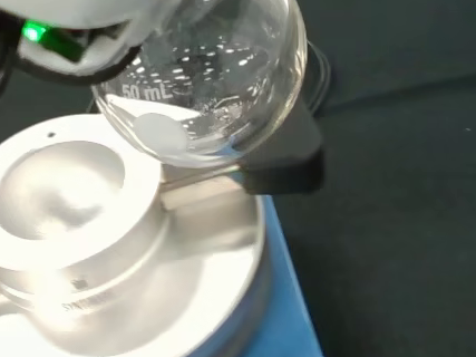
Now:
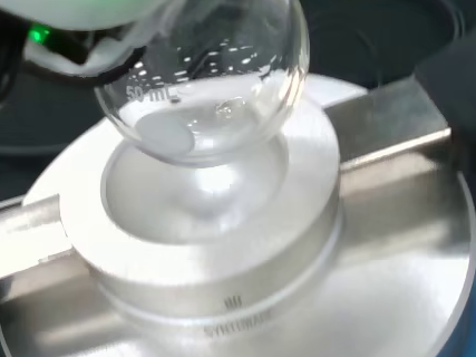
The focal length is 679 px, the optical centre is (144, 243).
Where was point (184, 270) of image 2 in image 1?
[44, 259]
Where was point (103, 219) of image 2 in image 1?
out of view
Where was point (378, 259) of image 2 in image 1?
[196, 256]
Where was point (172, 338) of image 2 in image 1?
[41, 312]
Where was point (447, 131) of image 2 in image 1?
[237, 165]
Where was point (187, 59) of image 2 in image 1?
moved
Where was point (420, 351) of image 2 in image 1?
[212, 321]
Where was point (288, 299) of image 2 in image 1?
[124, 283]
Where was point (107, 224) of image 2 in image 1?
out of view
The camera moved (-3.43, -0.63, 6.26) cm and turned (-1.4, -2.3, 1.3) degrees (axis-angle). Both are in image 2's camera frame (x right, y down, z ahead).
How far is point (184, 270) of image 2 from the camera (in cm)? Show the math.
Same point in image 1: (44, 259)
Lens distortion: small
With the camera's turn undone = (44, 259) rotated by (1.4, 2.3, -1.3) degrees = (72, 244)
Shift in x = 72 - 184 = -112 px
Pixels from centre = 72 - 144 = -72 px
Depth = (focal length * move right - pixels from centre * move ahead) / shift = (679 * (-3.43) - (-72) * 6.26) / (-112) = (-2328.97 - (-450.72)) / (-112) = -1878.25 / (-112) = 16.8 cm
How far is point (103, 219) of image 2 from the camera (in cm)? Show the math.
Same point in image 1: out of view, so can't triangulate
Estimated depth ≈ 18.4 cm
